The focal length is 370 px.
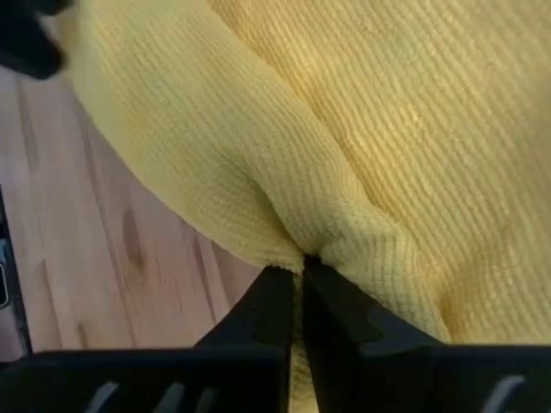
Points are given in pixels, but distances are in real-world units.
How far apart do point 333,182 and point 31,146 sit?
0.27m

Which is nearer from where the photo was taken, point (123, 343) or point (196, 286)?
point (196, 286)

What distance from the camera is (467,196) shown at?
3.50 inches

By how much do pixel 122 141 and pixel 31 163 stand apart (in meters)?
0.20

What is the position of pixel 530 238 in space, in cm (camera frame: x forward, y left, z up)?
(8.2, -5.5, -0.7)

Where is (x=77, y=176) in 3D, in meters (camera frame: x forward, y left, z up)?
(0.220, 0.120, 0.018)

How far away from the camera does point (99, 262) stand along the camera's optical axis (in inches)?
8.40

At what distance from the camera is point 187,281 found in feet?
0.52

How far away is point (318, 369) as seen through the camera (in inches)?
3.23

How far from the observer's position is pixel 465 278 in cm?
9.0

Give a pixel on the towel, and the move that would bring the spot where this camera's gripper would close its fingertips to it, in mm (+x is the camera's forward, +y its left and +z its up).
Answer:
(317, 234), offset (-11, -5, 12)

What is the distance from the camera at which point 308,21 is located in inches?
4.29

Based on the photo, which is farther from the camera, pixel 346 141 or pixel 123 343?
pixel 123 343

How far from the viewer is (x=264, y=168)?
3.95 inches

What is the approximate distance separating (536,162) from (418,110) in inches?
1.09

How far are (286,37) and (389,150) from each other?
0.05 metres

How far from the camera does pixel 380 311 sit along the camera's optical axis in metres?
0.07

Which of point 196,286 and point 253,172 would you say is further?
point 196,286
